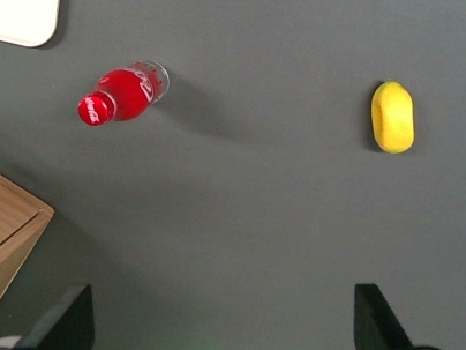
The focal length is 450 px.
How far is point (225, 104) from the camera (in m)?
0.549
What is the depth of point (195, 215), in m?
0.589
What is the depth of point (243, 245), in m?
0.600
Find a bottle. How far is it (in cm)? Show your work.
Pixel: (127, 90)
Endpoints: (114, 69), (132, 118)
Apparent size = sqrt((132 - 114)^2 + (118 - 69)^2) = 52 px
Real size: about 5.2 cm
Distance = focal length * real size / apparent size = 450 * 5.2 / 52 = 45.0 cm
